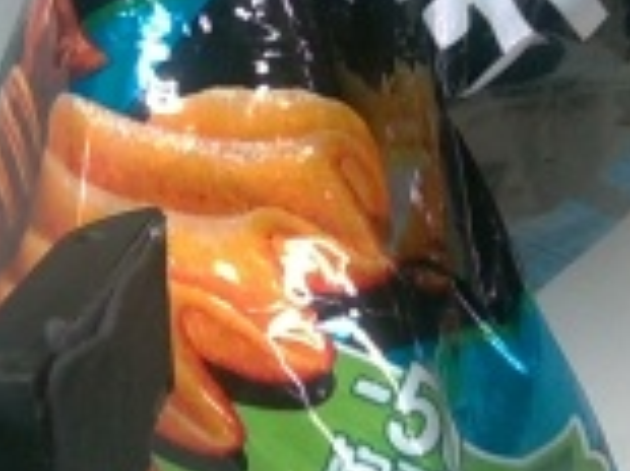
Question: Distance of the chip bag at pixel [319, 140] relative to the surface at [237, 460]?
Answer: 4.6 centimeters

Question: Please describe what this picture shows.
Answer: The picture shows a close view of a shiny snack bag printed with orange snack pieces on a black, blue and green design, with a dark gripper part at the lower left.

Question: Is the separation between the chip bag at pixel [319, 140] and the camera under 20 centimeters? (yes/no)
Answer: yes

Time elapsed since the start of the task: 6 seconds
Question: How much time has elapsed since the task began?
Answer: Six seconds have elapsed since the task began.

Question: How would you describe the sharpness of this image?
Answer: Blurry and low in resolution.

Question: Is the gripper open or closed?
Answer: It cannot be determined, because only one dark part of the gripper is clearly visible.

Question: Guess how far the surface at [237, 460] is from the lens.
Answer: 12.3 centimeters

